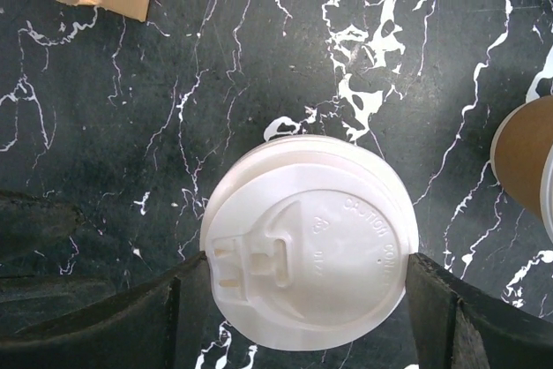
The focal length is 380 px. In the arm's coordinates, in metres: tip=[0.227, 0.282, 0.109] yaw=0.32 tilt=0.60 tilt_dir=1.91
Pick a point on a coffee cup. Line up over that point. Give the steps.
Coffee cup: at (325, 229)
Spot straight below the gripper: (308, 260)
Gap right in the image ≈ 0.006 m
Gap up in the image ≈ 0.016 m
Image right, in the arm's axes = (cos(yaw), sin(yaw)) = (cos(0.32), sin(0.32)) = (0.949, 0.315)
Image up, in the arm's axes = (-sin(yaw), cos(yaw)) = (-0.315, 0.949)
Move = gap right × image right + gap up × image up = 0.006 × (0.949, 0.315) + 0.016 × (-0.315, 0.949) = (0.001, 0.017) m
Target = tip + move = (0.227, 0.282) + (0.001, 0.017) = (0.228, 0.299) m
Length of the move = √(0.001² + 0.017²) = 0.017 m
Lined up already (within 0.02 m)? 0.017 < 0.02, so yes
